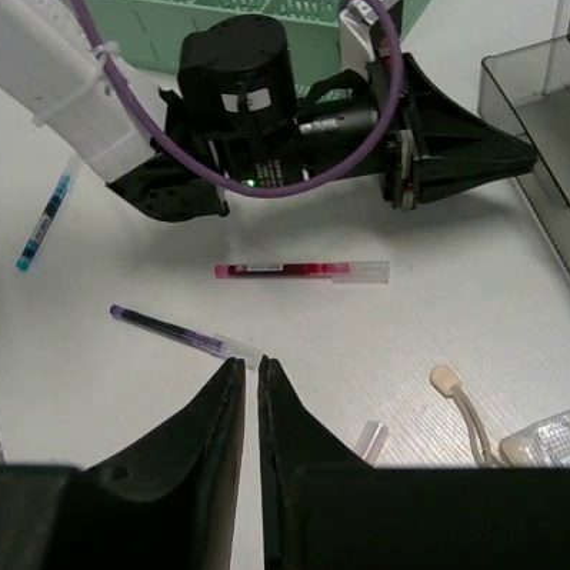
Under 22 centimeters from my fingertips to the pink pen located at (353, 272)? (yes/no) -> No
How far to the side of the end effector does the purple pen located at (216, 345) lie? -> Left by 4.0 centimeters
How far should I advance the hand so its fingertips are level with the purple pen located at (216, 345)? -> Roughly 16.8 centimeters
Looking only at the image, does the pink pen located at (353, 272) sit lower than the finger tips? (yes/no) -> No
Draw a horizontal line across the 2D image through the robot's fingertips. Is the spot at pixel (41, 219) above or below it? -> Above
